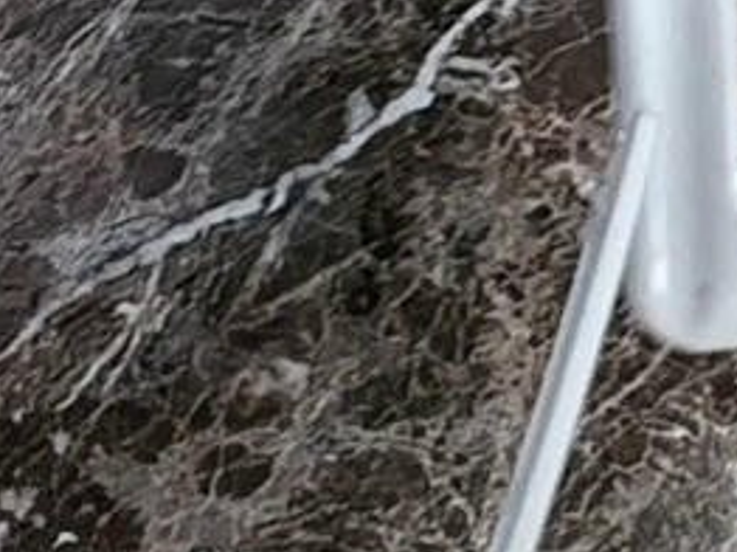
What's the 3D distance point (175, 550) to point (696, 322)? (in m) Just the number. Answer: 0.158
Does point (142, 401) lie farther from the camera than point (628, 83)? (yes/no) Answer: Yes.
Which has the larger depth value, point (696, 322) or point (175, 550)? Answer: point (175, 550)
